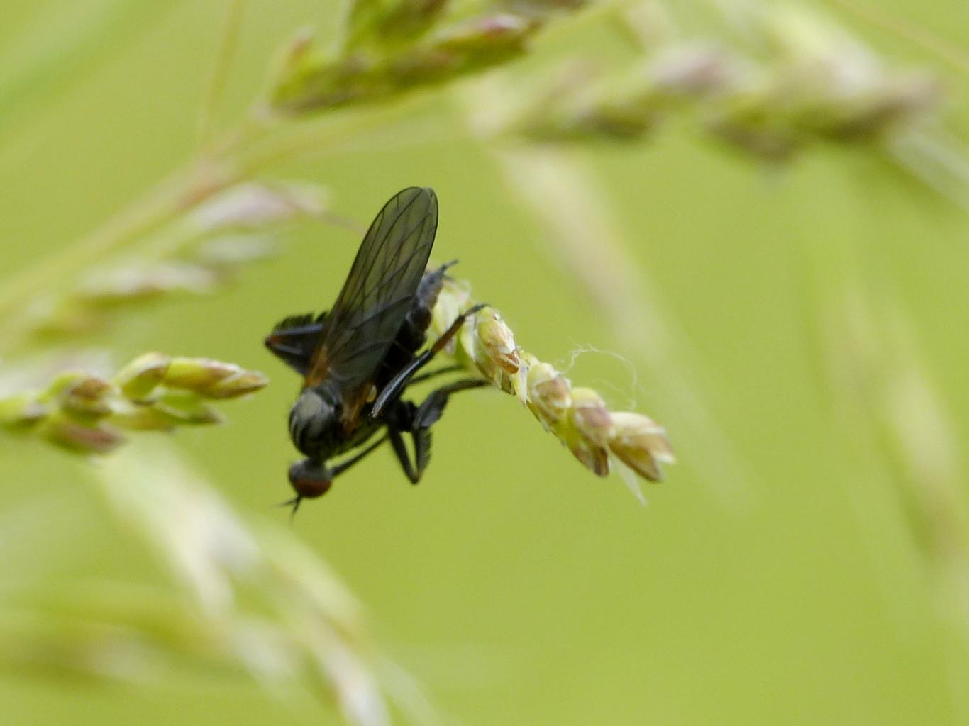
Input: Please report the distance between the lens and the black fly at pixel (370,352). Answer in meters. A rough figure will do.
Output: Approx. 0.05 meters.
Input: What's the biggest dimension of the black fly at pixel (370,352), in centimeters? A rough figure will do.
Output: Approx. 1 centimeter.
